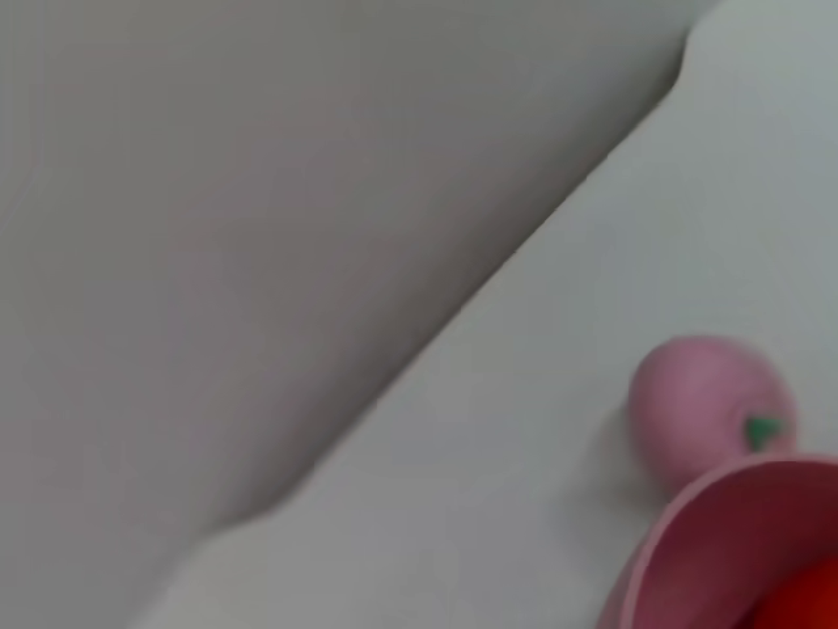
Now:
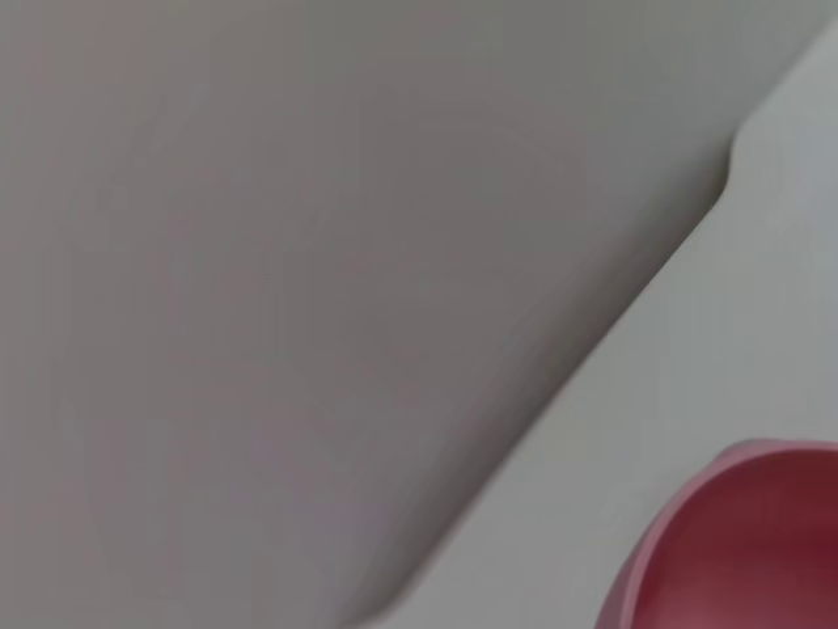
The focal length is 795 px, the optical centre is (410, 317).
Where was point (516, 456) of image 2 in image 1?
[448, 360]
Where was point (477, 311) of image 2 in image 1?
[406, 197]
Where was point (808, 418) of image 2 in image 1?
[762, 308]
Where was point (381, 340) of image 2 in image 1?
[296, 225]
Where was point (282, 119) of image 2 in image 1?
out of view
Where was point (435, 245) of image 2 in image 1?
[357, 115]
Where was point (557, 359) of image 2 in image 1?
[493, 257]
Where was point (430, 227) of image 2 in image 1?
[350, 92]
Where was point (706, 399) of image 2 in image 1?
[652, 292]
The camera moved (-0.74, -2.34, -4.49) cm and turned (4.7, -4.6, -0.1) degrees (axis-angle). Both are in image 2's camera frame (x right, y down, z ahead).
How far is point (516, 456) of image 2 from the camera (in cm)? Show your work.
In image 1: (448, 360)
Lens distortion: small
Without the rotation = (448, 360) rotated by (-4.7, 4.6, 0.1) degrees = (513, 427)
Shift in y = 427 − 456 = -29 px
Pixels from centre = 427 − 317 = 110 px
Depth = (focal length × move down − pixels from centre × move ahead) / shift = (795 × (-2.34) − 110 × (-4.49)) / (-29) = (-1860.3 − (-493.9)) / (-29) = -1366.4 / (-29) = 47.1 cm
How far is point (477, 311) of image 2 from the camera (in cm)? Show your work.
In image 1: (406, 197)
Lens distortion: small
Without the rotation = (406, 197) rotated by (-4.7, 4.6, 0.1) degrees = (470, 263)
Shift in y = 263 − 311 = -48 px
Pixels from centre = 263 − 317 = -54 px
Depth = (focal length × move down − pixels from centre × move ahead) / shift = (795 × (-2.34) − (-54) × (-4.49)) / (-48) = (-1860.3 − 242.46) / (-48) = -2102.76 / (-48) = 43.8 cm
